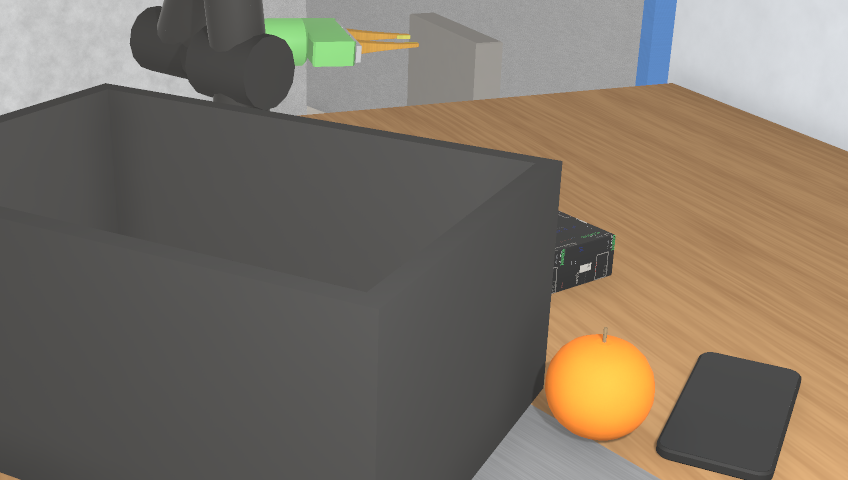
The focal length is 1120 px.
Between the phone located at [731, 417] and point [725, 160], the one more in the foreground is the phone located at [731, 417].
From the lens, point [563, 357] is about 72 centimetres away.
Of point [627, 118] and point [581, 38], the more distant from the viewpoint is point [581, 38].
